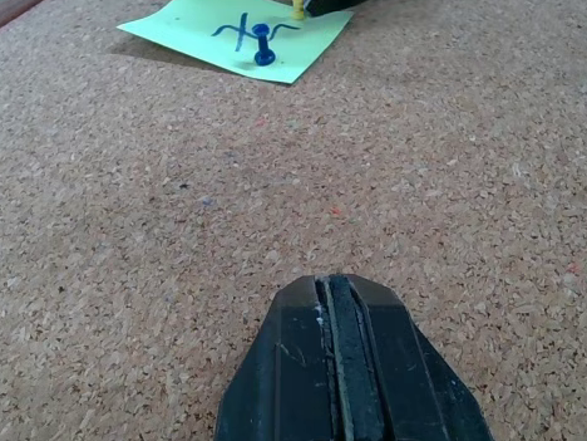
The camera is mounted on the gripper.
1. How far are the surface at (182, 244) and the note @ (240, 34) from each other in m?
0.11 m.
2. I need to know which of the note @ (240, 34) and the surface at (281, 356) is farther from the camera.
The note @ (240, 34).
3. Checking: how far is the surface at (48, 299) from my camera right now in m?
0.11 m.
4. Depth estimate for the surface at (182, 244), please. [m]
0.12 m.
5. What's the front-to-back distance from the surface at (542, 194) to the surface at (440, 13), relative to the camera in m?
0.07 m.
6. Need the closer of the surface at (35, 333) and the surface at (289, 333) to the camera.
The surface at (289, 333).
7. How far is the surface at (440, 13) from the surface at (542, 194) in m?
0.10 m.
